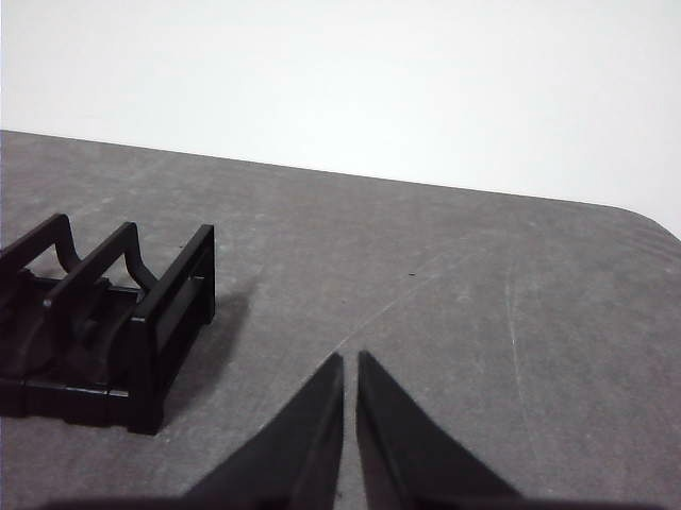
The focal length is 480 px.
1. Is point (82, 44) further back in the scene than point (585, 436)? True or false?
true
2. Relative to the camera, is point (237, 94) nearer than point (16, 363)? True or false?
false
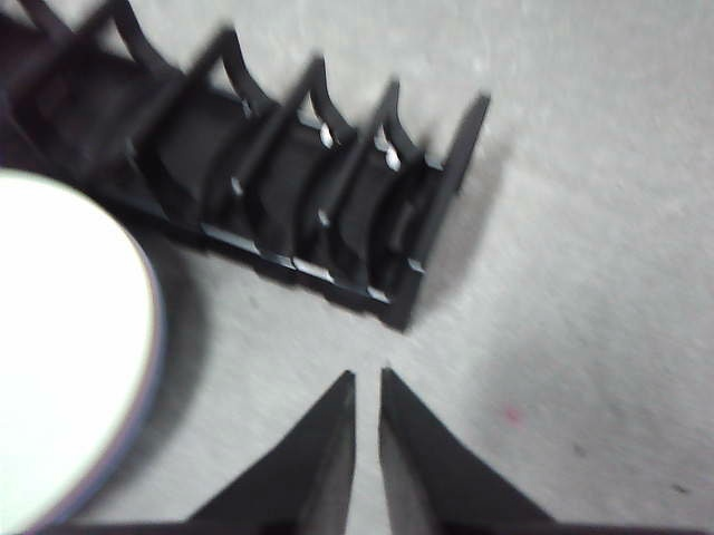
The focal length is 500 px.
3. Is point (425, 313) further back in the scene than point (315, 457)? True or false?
true
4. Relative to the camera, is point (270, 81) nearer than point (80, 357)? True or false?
false
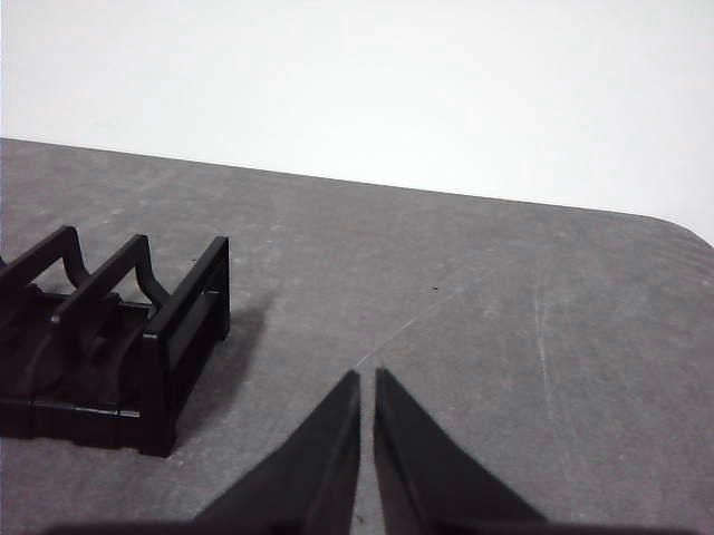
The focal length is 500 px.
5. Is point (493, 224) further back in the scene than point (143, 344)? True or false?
true
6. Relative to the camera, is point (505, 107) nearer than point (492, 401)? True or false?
false
